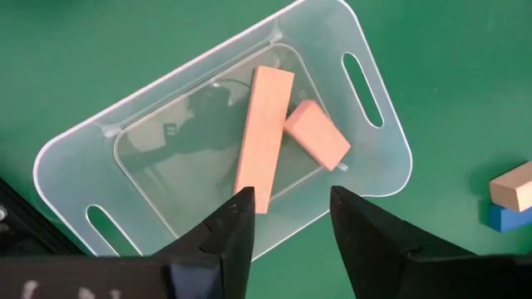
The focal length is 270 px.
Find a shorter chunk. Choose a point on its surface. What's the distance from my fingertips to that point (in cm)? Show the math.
Where the fingertips would meet: at (293, 199), depth ≈ 11.0 cm
Shorter chunk: at (317, 132), depth ≈ 22.4 cm
Ahead = object depth - fingertip depth = 22.4 - 11.0 = 11.4 cm
Right of the fingertips ≈ 3.1 cm
Down from the fingertips ≈ -3.5 cm
Straight-line distance = sqrt(ahead^2 + right^2 + down^2) = sqrt(11.4^2 + 3.1^2 + (-3.5)^2) = 12.3 cm
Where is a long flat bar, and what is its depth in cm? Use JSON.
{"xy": [265, 136], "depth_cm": 21.5}
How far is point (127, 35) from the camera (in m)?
0.195
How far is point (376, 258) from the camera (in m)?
0.069
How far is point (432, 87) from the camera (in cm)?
26.4
